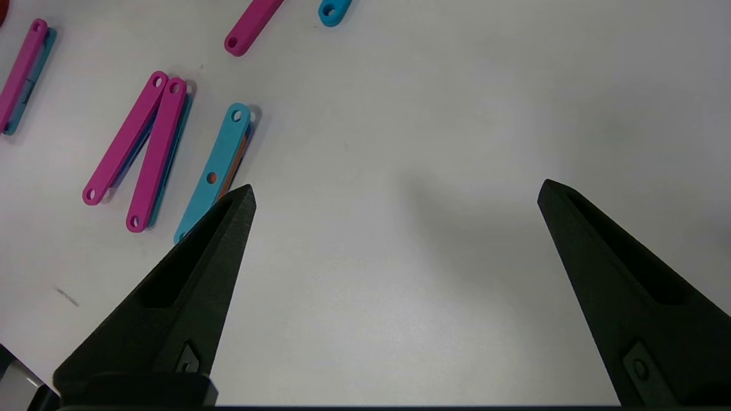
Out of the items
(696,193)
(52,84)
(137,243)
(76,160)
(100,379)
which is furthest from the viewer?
(52,84)

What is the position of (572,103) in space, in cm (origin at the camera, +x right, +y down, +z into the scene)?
(12.1, -6.4, 22.0)

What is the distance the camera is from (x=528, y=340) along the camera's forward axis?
8.23 inches

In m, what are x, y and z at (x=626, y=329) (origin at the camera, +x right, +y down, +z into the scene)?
(0.056, 0.026, 0.079)

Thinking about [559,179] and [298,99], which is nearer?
[559,179]

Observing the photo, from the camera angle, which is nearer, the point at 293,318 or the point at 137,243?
the point at 293,318

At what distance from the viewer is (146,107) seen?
0.305 meters

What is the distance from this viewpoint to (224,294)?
0.322ft

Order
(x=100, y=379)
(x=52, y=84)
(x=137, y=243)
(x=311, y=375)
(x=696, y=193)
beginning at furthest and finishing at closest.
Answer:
(x=52, y=84), (x=137, y=243), (x=311, y=375), (x=696, y=193), (x=100, y=379)

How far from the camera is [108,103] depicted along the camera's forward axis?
13.26 inches

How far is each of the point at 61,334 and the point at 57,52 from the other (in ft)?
0.899

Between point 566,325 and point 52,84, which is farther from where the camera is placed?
point 52,84

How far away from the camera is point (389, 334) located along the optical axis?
232 mm

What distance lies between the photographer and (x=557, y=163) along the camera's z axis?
217mm

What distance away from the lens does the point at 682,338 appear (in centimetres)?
6.7

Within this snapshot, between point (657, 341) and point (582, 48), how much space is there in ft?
0.683

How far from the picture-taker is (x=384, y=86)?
25.7 centimetres

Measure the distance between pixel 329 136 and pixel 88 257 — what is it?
242mm

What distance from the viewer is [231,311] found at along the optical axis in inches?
10.61

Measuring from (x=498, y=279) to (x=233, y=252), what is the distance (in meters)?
0.164

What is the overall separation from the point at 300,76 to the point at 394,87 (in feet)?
0.246

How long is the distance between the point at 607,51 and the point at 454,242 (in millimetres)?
144

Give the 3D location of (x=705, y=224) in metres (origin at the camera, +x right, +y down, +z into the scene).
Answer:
(0.176, 0.007, 0.192)
